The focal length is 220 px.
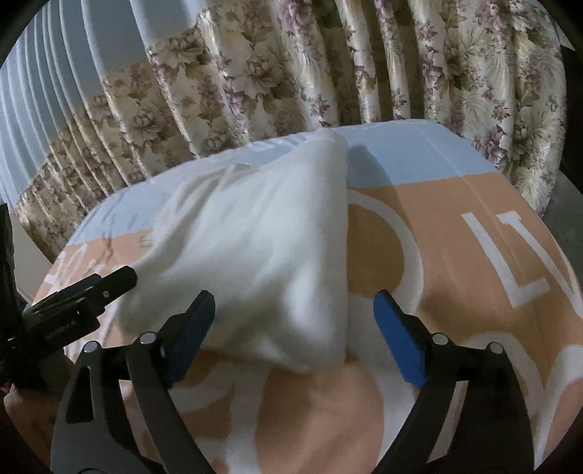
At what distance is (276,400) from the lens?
0.378 feet

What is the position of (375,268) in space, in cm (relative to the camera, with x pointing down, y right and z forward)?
(2.8, 6.7, 17.0)

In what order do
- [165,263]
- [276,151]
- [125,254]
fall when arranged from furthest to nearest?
[276,151] → [125,254] → [165,263]

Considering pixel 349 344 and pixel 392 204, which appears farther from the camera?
pixel 392 204

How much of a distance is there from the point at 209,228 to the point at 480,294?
0.228 m

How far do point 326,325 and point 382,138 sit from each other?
33.3cm

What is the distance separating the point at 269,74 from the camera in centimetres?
52.9

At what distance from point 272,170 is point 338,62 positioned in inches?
19.58

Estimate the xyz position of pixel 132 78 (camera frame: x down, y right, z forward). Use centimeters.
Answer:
(-53.4, -55.0, 48.4)

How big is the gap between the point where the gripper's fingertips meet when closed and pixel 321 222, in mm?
46

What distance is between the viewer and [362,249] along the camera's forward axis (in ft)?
0.613

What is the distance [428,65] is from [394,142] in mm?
322

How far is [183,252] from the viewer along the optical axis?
0.176 metres

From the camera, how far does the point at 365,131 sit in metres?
0.364

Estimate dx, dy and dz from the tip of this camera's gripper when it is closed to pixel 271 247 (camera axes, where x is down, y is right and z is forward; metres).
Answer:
(-0.028, -0.013, 0.009)

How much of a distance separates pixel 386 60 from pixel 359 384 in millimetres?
647

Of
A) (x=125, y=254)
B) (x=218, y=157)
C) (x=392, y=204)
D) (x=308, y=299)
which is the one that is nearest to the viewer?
(x=308, y=299)

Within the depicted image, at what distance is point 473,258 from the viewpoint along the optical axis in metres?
0.144

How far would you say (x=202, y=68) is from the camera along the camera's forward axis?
531mm

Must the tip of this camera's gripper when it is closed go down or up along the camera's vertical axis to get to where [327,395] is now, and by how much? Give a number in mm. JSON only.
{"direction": "down", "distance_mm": 63}

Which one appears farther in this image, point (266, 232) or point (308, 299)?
point (266, 232)

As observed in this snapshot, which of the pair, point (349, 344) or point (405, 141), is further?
point (405, 141)

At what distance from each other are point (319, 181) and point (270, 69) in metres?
0.566

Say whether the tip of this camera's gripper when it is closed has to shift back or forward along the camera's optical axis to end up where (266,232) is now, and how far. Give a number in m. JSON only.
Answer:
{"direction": "forward", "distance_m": 0.023}

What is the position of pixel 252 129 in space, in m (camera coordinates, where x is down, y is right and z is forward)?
(-0.287, -0.110, 0.574)

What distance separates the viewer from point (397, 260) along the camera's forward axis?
0.554 feet

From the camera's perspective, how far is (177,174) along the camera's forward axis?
1.529 feet
